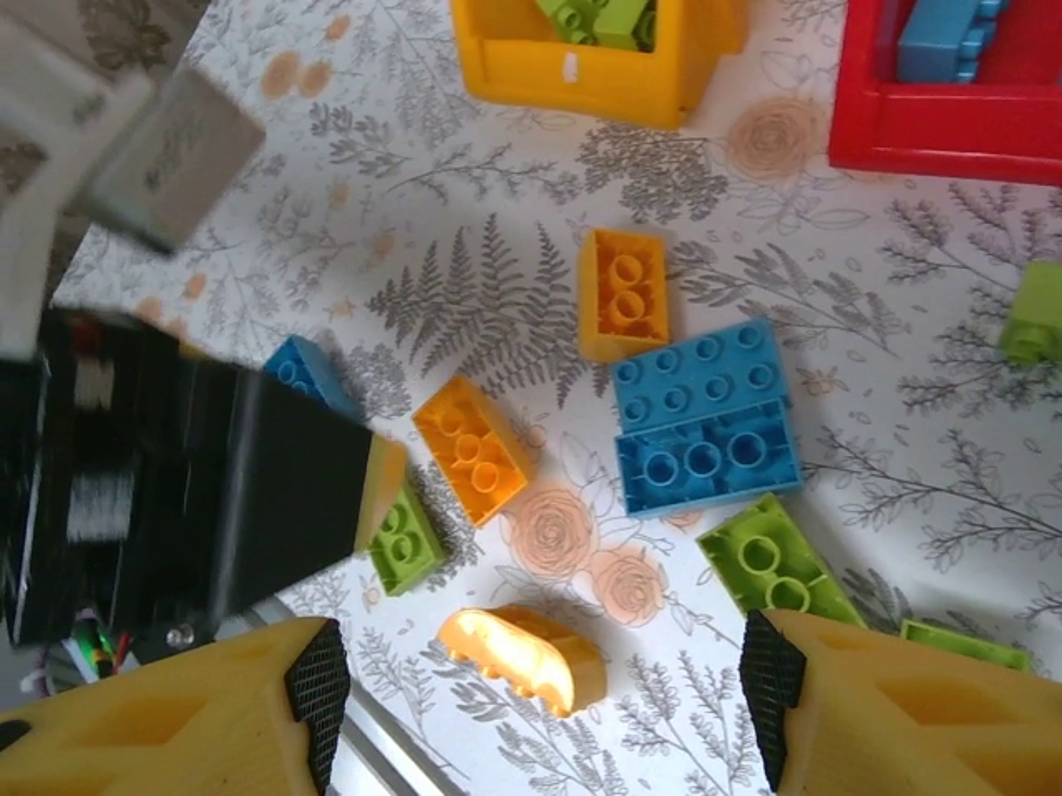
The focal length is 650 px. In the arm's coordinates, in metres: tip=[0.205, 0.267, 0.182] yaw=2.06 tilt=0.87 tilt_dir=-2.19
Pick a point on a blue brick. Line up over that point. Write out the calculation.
Blue brick: pixel (304, 365)
Where the gripper would land: (754, 618)
Gap right in the picture ~ -0.217 m
Gap up in the picture ~ 0.131 m
Picture right, in the arm's axes = (cos(yaw), sin(yaw)) = (cos(2.06), sin(2.06)) = (-0.470, 0.883)
Picture up, in the arm's axes = (-sin(yaw), cos(yaw)) = (-0.883, -0.470)
Move = gap right * picture right + gap up * picture up = -0.217 * (-0.470, 0.883) + 0.131 * (-0.883, -0.470) = (-0.014, -0.253) m
Target = tip + move = (0.205, 0.267) + (-0.014, -0.253) = (0.191, 0.014) m
Length of the move = sqrt((-0.014)**2 + (-0.253)**2) = 0.253 m
Lined up to begin with (within 0.02 m)? 0.253 >= 0.02, so no
